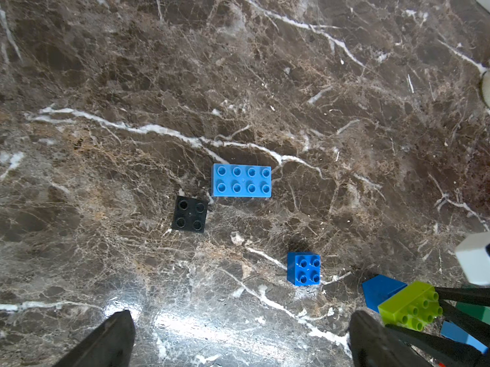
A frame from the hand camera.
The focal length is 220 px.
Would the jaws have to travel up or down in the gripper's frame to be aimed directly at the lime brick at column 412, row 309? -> Move down.
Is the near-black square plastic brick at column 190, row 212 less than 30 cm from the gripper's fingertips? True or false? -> True
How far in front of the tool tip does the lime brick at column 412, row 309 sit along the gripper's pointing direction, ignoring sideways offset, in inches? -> The lime brick at column 412, row 309 is 3.7 in ahead.
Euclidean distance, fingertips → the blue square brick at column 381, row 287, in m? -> 0.257 m away.
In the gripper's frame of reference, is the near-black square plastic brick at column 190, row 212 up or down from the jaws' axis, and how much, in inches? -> Move 0.9 in down.
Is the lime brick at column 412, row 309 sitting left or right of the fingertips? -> I'm going with right.
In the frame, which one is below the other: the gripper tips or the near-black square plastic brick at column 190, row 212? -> In the frame, the gripper tips are below the near-black square plastic brick at column 190, row 212.
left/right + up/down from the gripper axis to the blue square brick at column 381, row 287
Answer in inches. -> You'd move 7.0 in right and 5.0 in down.
